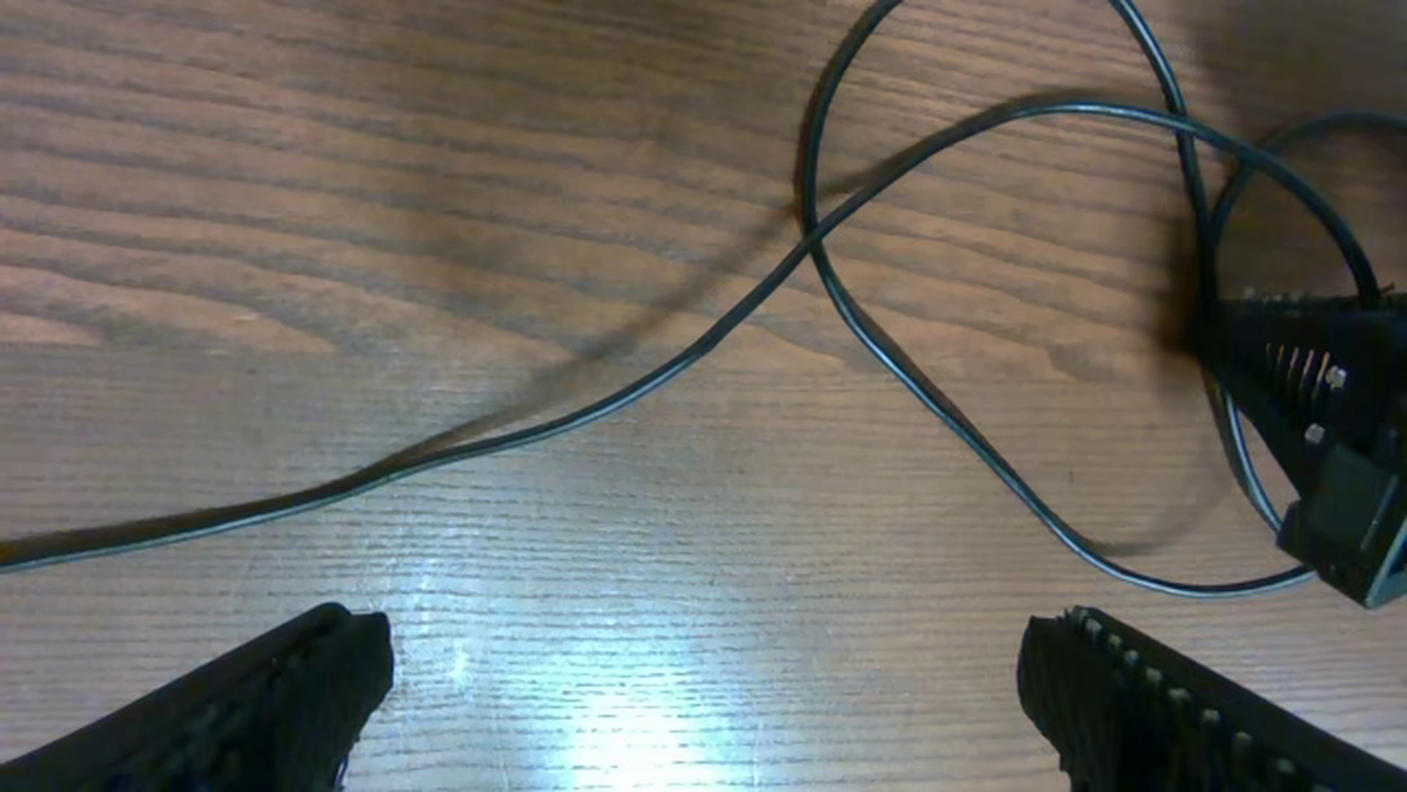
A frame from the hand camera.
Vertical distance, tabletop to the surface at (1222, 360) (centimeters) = 1.9
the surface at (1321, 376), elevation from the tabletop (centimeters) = 5.1
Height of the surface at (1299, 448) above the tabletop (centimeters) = 5.2
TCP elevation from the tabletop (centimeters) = 13.8
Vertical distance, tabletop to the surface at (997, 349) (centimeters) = 0.0
